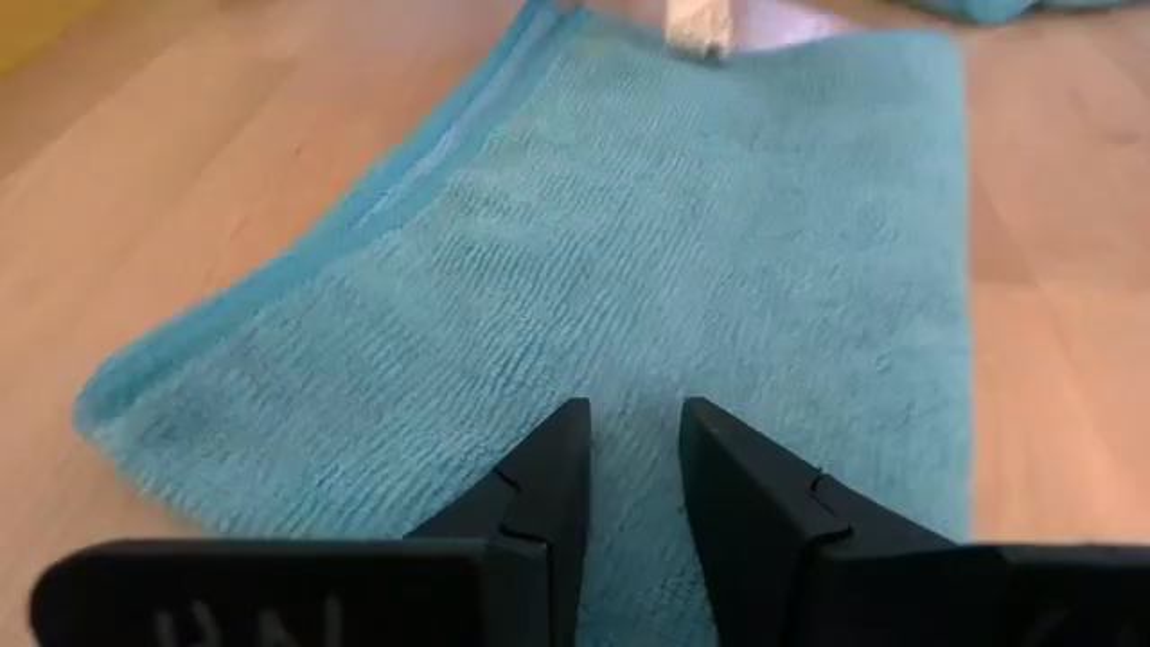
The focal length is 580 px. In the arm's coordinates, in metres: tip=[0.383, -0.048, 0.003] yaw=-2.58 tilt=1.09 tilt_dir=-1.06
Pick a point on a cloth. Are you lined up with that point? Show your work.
Cloth: pixel (629, 432)
Going straight down, the gripper lands at: (630, 443)
Offset right in the image ~ -0.001 m
Offset up in the image ~ 0.003 m
Image right, in the arm's axes = (cos(yaw), sin(yaw)) = (cos(-2.58), sin(-2.58)) = (-0.846, -0.533)
Image up, in the arm's axes = (-sin(yaw), cos(yaw)) = (0.533, -0.846)
Move = offset right * image right + offset up * image up = -0.001 * (-0.846, -0.533) + 0.003 * (0.533, -0.846) = (0.002, -0.002) m
Target = tip + move = (0.383, -0.048) + (0.002, -0.002) = (0.385, -0.050) m
Length of the move = sqrt(0.002**2 + (-0.002)**2) = 0.003 m
Lined up (within 0.02 m)? 0.003 < 0.02, so yes
